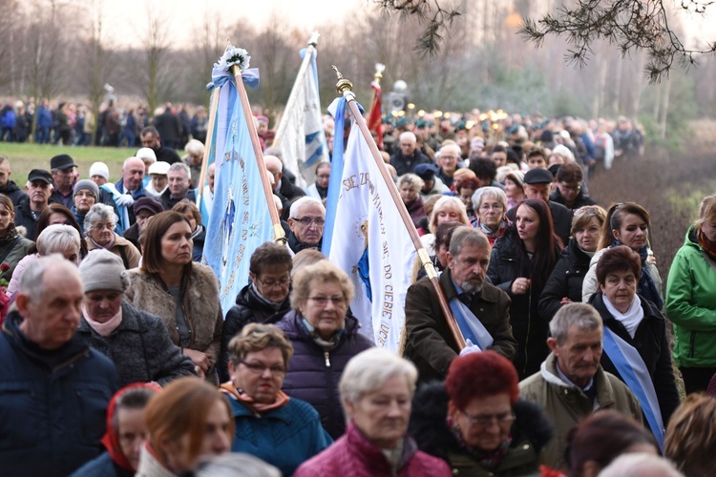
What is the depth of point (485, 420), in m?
8.919
